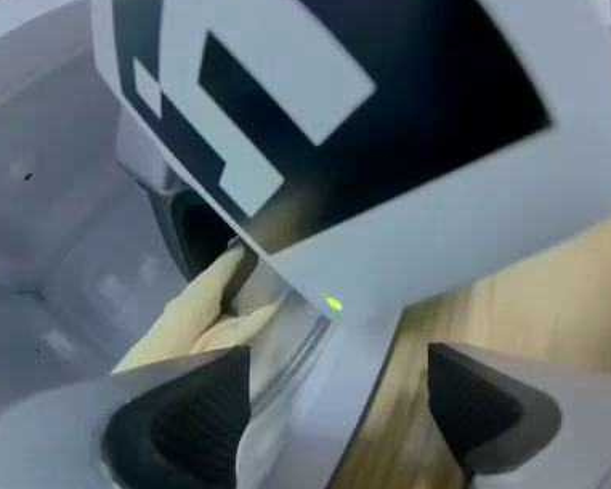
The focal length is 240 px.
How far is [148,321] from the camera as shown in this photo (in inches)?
11.20

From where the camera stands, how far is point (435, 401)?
0.198 feet

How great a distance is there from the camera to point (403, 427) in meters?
0.09

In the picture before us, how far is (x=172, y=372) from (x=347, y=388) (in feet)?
0.25

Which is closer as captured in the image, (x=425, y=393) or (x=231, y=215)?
(x=231, y=215)

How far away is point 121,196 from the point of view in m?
0.27

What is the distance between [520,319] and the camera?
83 mm

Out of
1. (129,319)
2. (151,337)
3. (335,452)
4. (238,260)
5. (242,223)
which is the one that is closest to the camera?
(242,223)

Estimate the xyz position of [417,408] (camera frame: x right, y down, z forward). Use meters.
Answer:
(0.050, 0.078, 0.095)

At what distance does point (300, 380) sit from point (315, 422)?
0.70 inches

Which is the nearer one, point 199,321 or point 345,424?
point 345,424

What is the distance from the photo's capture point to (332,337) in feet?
0.32

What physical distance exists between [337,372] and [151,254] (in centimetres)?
29.6

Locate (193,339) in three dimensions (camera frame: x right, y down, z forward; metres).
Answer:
(-0.065, 0.054, 0.132)

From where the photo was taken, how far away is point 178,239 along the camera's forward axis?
14.3 centimetres

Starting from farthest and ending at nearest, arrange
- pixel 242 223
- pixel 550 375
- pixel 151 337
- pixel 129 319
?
pixel 129 319 → pixel 151 337 → pixel 242 223 → pixel 550 375

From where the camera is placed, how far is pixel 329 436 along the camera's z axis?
3.39 inches

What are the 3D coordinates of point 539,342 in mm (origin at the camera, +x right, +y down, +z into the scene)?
(96, 44, 70)

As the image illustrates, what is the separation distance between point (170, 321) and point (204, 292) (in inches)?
0.99

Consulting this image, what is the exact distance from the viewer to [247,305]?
143 millimetres

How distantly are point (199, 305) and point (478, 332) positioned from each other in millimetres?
150

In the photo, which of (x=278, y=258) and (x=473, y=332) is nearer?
(x=278, y=258)

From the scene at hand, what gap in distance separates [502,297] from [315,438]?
0.11 meters
